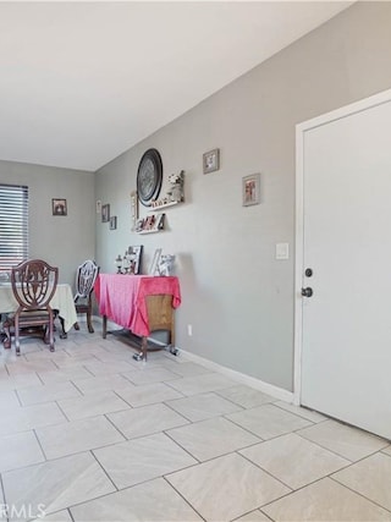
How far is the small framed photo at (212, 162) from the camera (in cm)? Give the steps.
Opposite edges: (211, 149), (211, 173)
Real size ≈ 22.5 cm
Apparent size = 173 - 149 = 24 px
Focal length ≈ 380 px
Depth = focal length × real size / apparent size = 380 × 22.5 / 24 = 356.2 cm
